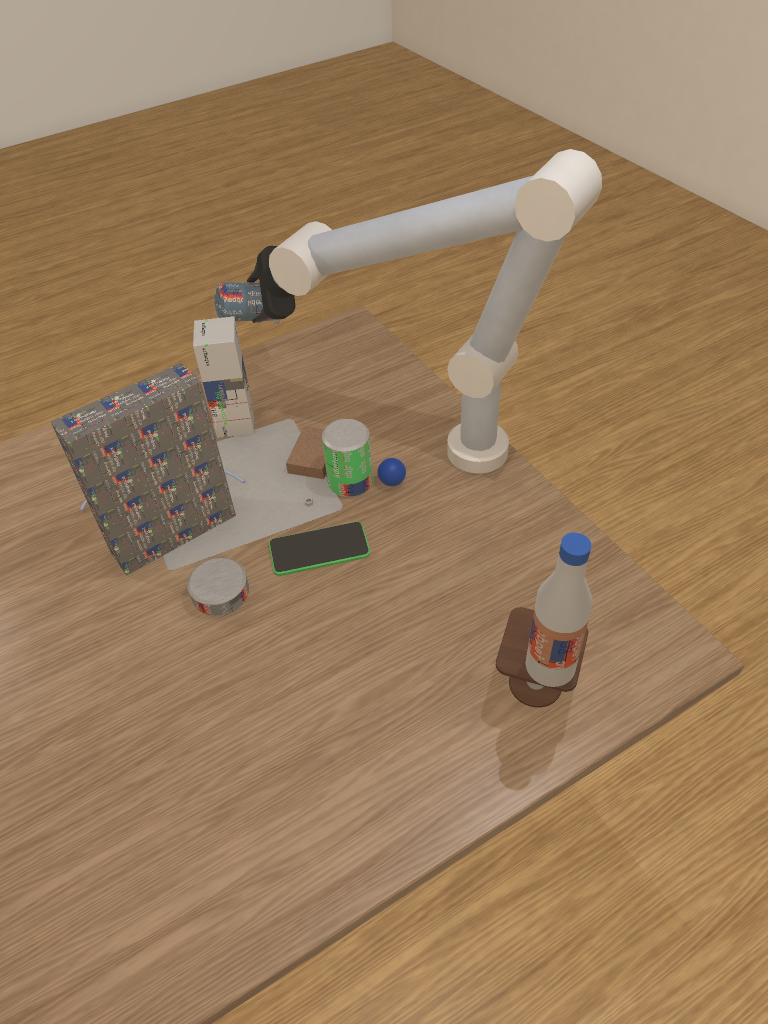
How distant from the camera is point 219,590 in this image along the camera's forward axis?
1.158 m

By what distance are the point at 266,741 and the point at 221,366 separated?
607 millimetres

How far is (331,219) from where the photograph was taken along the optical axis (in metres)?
3.400

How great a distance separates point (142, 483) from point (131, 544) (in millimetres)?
109

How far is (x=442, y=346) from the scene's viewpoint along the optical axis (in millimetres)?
2787

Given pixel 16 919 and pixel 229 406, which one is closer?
pixel 16 919

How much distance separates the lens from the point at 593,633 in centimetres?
112.6

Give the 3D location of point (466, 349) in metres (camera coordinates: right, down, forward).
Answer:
(0.121, -0.239, 1.194)

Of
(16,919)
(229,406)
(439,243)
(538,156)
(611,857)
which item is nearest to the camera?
(16,919)

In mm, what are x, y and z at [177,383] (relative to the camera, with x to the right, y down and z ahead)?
(-278, -173, 1095)

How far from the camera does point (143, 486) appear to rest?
3.750 feet

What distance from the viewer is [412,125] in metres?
3.986

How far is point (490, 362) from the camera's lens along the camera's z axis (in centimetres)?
118.2

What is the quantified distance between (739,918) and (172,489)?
1.329m

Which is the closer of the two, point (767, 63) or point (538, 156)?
point (767, 63)

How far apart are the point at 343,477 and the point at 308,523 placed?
91 mm

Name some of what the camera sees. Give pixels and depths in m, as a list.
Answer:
- can [218, 586]: 1.163 m

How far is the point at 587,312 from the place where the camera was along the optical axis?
113.61 inches
